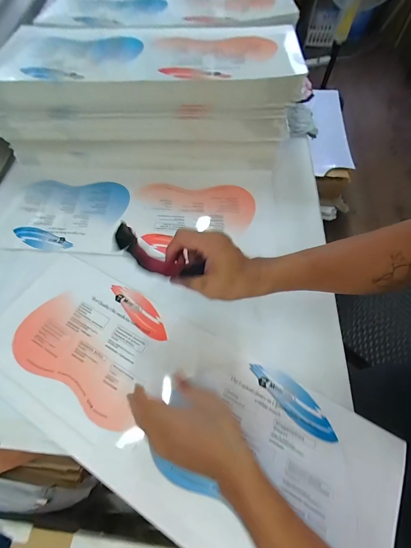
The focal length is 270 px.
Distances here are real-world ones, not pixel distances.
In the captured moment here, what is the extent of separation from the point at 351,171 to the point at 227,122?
1.02m

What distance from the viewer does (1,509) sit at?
16.79 inches

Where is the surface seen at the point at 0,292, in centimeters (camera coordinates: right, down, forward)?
(-43.3, 3.9, 54.3)

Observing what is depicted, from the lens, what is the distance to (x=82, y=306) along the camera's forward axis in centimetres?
52.2

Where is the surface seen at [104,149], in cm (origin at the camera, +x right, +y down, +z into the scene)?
(-26.1, -32.1, 67.4)

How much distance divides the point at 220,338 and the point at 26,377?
34.9 centimetres

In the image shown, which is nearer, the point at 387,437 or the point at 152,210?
the point at 387,437

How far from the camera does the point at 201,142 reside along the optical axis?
64.5 cm

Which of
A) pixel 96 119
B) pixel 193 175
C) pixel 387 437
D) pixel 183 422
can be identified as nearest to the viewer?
pixel 183 422

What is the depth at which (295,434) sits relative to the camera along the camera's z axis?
421mm

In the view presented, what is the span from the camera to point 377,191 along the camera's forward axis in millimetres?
1786

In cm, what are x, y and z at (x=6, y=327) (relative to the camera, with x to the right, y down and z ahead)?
(-38.7, 10.4, 50.1)

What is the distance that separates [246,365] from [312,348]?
12.1cm

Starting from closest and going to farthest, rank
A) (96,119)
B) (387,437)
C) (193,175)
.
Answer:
(387,437), (96,119), (193,175)

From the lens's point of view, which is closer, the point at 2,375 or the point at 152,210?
the point at 2,375

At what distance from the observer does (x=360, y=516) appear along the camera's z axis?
14.45 inches

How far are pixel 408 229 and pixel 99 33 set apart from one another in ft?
2.68

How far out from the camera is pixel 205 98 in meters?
0.56

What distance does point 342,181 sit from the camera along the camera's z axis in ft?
4.56

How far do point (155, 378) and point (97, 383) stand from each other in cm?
10.1

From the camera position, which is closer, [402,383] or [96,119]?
[96,119]

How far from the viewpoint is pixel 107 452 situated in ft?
1.32

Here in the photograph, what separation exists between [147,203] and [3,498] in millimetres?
627
